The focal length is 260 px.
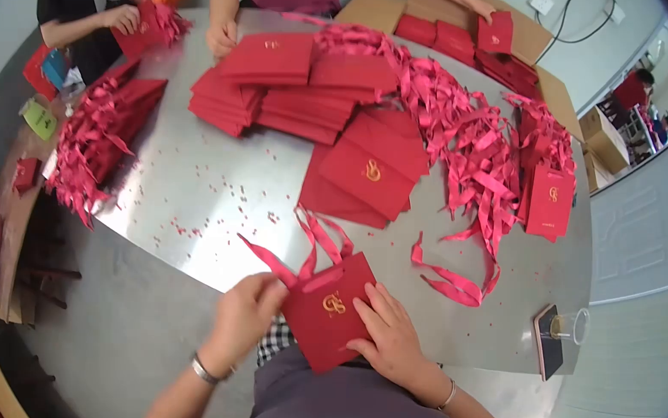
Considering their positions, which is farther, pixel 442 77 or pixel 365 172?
pixel 442 77

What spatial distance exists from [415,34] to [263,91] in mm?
660

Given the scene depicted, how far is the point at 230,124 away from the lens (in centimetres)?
41.4

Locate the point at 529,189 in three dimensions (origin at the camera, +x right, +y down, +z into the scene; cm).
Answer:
(40.0, -4.3, 42.3)

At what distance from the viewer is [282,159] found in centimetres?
42.8

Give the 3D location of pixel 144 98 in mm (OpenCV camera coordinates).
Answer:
(-408, -245, 422)

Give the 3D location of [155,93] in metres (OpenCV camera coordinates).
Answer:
(-0.397, -0.264, 0.445)

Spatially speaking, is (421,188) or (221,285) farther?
(421,188)

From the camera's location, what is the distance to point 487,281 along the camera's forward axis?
0.398 metres

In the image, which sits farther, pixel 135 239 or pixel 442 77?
pixel 442 77

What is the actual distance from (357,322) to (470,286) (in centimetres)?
19.9

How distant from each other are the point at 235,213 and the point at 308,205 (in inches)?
4.63

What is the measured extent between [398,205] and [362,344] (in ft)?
0.694

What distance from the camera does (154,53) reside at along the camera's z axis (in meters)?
0.516

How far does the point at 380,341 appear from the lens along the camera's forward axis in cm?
30.4

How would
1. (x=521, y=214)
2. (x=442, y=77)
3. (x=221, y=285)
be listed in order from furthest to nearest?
(x=442, y=77) > (x=521, y=214) > (x=221, y=285)

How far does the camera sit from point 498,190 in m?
0.412

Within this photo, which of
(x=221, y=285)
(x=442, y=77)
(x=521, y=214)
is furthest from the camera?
(x=442, y=77)

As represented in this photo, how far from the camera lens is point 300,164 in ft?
1.399

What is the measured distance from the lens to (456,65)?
2.240ft

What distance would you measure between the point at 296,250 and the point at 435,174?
28.5cm

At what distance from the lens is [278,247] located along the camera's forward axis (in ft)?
1.242

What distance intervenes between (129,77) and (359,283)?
73.6 centimetres
